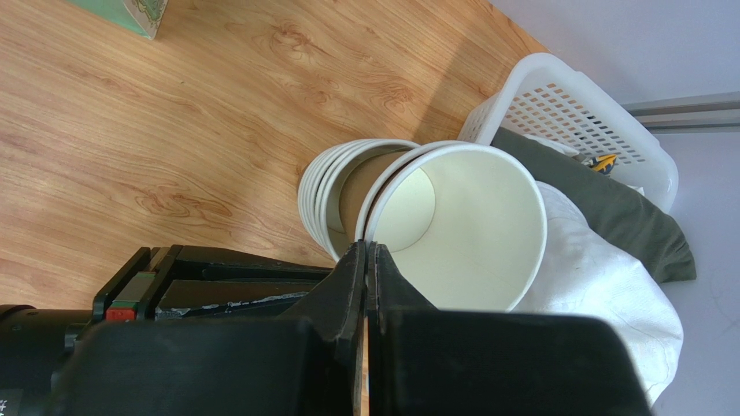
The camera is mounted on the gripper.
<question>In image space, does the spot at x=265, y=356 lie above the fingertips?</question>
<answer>No.</answer>
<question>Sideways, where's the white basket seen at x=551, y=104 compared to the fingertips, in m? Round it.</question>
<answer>Roughly 0.19 m right for the white basket seen at x=551, y=104.</answer>
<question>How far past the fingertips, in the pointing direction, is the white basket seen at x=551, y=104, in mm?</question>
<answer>239 mm or so.</answer>
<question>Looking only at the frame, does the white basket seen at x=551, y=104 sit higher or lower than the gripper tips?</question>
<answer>In the frame, the white basket seen at x=551, y=104 appears higher than the gripper tips.</answer>
